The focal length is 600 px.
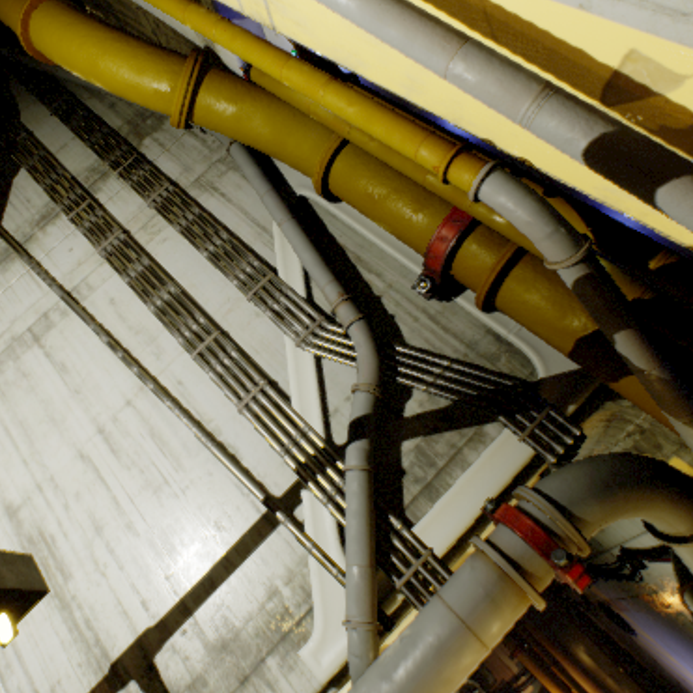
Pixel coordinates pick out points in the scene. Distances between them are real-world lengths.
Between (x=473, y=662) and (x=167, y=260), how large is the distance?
16.9 feet

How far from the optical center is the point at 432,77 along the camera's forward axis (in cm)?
415

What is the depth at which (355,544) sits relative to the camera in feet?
17.6

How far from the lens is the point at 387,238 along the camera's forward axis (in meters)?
6.74

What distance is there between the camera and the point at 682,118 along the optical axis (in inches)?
121

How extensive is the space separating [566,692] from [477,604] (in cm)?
1829

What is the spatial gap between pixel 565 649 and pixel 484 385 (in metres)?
17.6

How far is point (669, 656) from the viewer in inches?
554

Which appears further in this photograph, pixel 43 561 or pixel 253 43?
pixel 43 561

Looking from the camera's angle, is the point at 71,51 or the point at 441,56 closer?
the point at 441,56

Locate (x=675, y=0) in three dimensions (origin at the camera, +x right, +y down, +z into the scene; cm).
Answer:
(139, -148, 261)

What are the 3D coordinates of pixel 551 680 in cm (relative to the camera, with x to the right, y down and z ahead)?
(585, 970, 2055)

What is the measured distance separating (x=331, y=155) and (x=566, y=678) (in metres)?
19.0

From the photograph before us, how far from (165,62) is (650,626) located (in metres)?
13.3

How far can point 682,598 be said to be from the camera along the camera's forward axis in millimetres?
6427

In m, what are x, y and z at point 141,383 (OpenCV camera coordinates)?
(-2.35, 0.41, 6.66)

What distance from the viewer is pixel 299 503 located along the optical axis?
5.94 metres

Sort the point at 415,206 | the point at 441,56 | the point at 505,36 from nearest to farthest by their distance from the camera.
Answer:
the point at 441,56
the point at 505,36
the point at 415,206

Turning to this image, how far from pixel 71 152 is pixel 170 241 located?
2671 mm

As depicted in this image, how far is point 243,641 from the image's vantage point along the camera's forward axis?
5.58 metres

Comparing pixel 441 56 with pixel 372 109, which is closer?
pixel 441 56

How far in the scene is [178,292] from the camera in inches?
270

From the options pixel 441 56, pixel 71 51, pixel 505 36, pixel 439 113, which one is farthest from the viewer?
pixel 71 51
